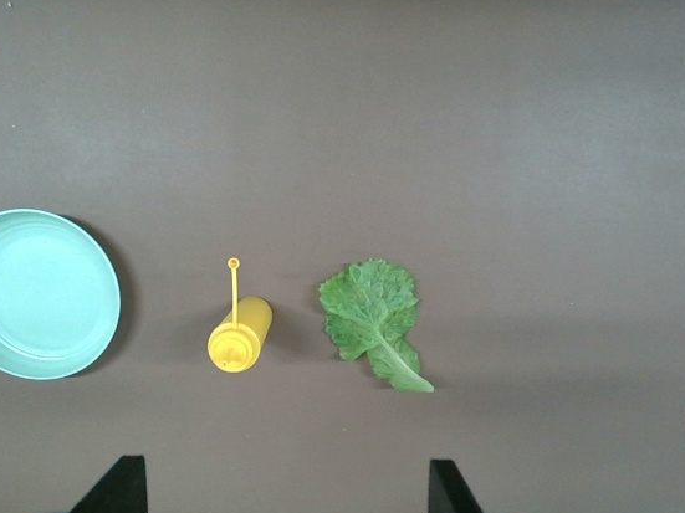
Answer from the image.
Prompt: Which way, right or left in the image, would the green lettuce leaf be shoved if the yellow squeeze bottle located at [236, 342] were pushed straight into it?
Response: right

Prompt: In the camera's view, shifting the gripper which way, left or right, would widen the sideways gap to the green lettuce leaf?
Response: left

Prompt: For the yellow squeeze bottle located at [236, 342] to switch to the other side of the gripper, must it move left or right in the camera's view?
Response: right

